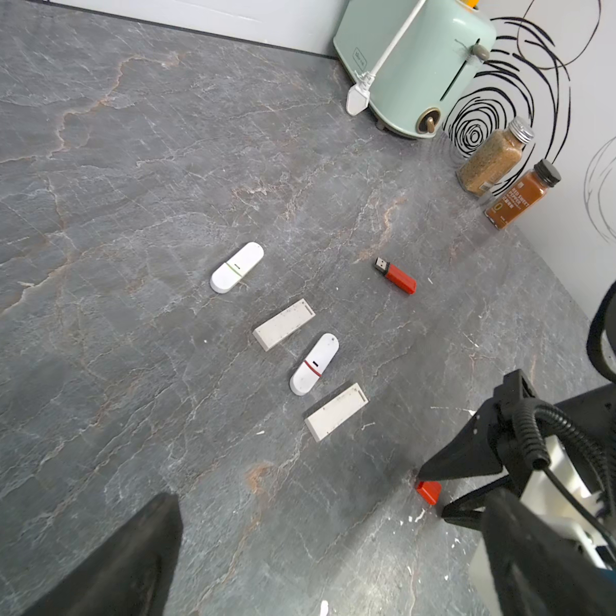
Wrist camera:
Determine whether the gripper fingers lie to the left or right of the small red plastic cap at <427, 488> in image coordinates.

Left.

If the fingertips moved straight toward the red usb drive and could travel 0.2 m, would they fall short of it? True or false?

True.

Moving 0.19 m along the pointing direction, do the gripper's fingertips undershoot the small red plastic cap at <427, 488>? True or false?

False.

